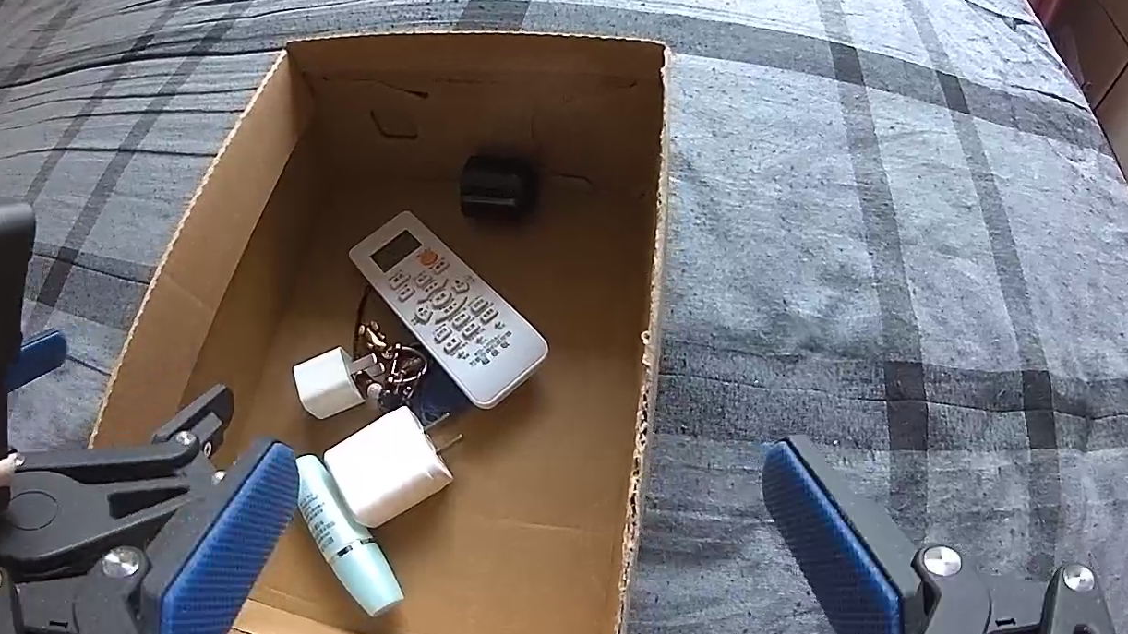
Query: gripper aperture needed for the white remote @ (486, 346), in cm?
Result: 4.6
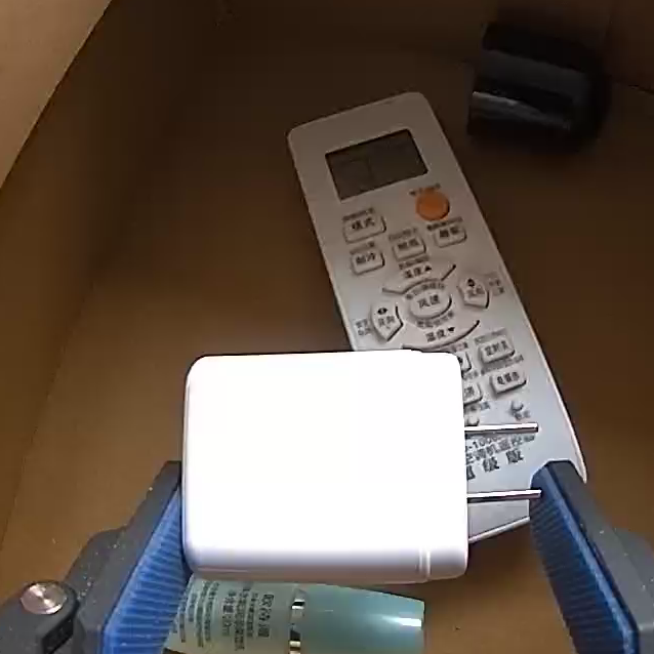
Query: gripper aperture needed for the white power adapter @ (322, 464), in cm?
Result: 4.9
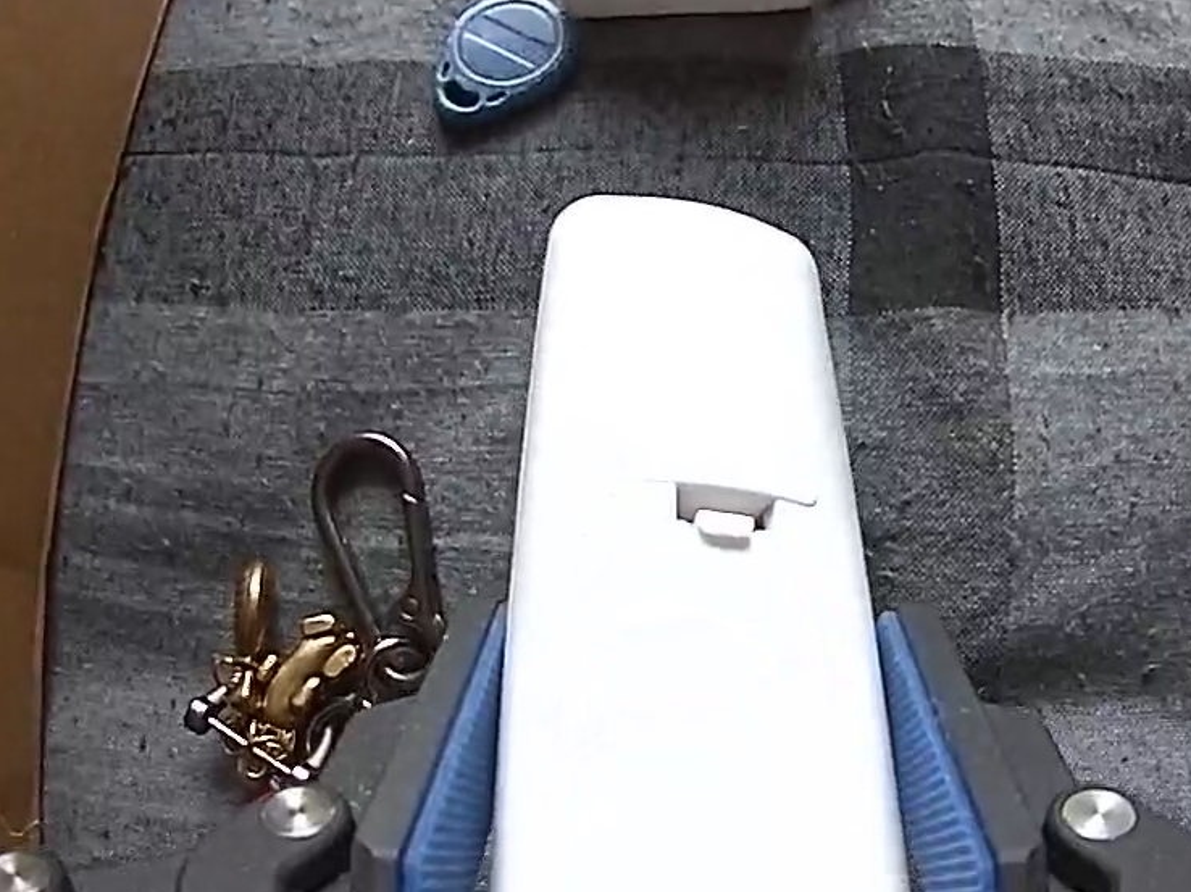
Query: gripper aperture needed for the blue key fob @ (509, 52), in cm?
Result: 2.9
